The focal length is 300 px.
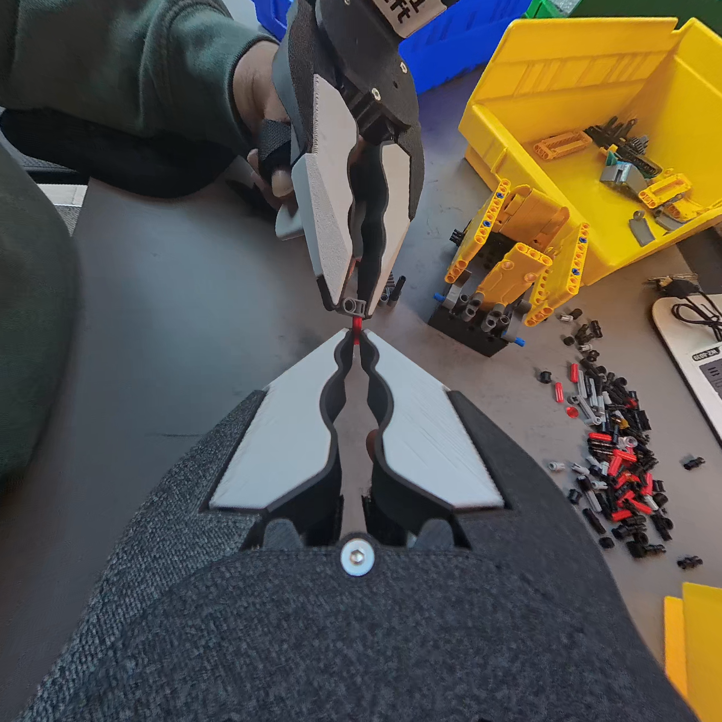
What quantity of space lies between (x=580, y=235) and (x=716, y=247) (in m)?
0.316

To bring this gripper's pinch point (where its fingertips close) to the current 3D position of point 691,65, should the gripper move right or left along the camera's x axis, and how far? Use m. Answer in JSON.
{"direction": "right", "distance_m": 0.369}

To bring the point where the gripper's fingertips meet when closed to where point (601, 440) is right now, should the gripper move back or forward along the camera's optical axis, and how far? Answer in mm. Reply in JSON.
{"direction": "forward", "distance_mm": 75}

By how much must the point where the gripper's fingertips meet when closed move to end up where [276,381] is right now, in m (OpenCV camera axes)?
(-0.028, 0.021, -0.054)

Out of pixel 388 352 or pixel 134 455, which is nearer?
pixel 388 352

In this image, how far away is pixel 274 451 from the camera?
0.246ft

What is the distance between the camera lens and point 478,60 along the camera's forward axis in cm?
38.7

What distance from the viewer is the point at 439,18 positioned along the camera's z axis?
0.282 meters

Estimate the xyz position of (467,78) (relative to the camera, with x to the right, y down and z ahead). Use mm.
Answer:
(139, -370, 397)

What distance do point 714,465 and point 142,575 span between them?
14.75 inches

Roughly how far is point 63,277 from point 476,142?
35.3 centimetres

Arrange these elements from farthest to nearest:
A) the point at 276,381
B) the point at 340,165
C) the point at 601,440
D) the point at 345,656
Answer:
the point at 601,440
the point at 340,165
the point at 276,381
the point at 345,656

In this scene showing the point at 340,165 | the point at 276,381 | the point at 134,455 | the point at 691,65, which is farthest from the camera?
the point at 691,65

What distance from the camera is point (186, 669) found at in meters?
0.040

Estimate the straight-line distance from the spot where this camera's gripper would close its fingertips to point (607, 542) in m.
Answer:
0.213

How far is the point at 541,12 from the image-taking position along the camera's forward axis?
413 millimetres

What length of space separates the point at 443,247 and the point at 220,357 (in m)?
0.210

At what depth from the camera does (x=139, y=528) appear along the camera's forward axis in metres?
0.060

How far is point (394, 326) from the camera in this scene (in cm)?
23.5

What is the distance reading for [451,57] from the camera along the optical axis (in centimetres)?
34.5

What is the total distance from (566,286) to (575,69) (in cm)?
29.2

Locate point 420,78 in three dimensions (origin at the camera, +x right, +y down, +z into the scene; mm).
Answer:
(65, -311, 333)

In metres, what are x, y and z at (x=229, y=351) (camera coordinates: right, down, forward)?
(-0.088, -0.006, 0.204)

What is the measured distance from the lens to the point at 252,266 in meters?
0.231

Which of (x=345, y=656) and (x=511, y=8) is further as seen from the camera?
(x=511, y=8)

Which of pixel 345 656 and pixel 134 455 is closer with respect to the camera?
pixel 345 656

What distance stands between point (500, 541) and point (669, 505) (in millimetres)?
268
